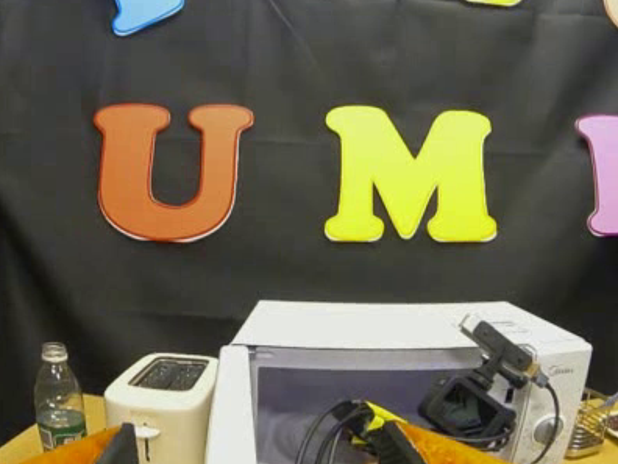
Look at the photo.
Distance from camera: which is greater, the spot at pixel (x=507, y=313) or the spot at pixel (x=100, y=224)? The spot at pixel (x=100, y=224), by depth.
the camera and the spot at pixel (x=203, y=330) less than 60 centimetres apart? No.
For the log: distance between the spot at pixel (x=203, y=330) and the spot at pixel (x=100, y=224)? Looks like 28.7 centimetres.
